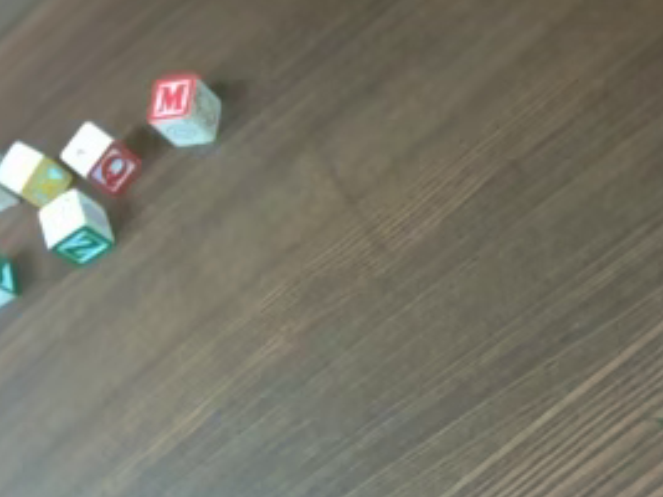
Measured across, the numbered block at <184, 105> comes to 4.1 cm.
